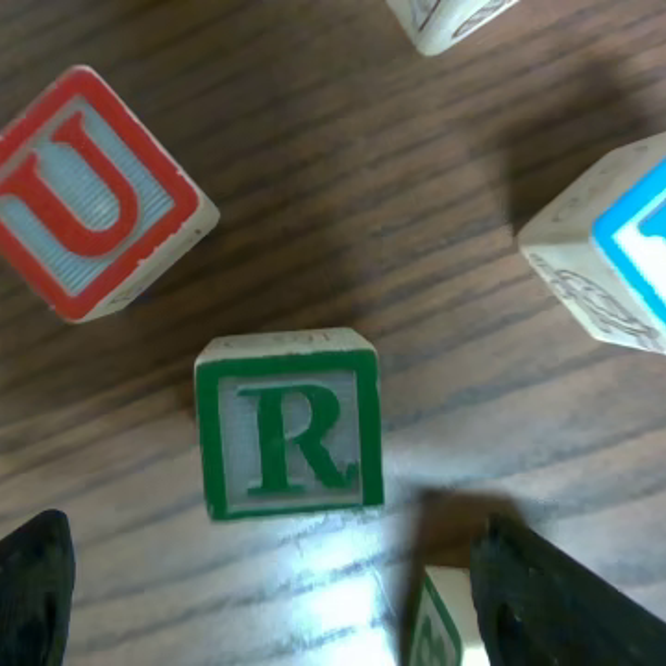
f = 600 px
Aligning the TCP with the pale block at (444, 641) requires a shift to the right.
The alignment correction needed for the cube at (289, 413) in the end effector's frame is 0.4 cm right and 1.8 cm up.
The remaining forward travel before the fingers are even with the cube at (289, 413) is 1.1 cm.
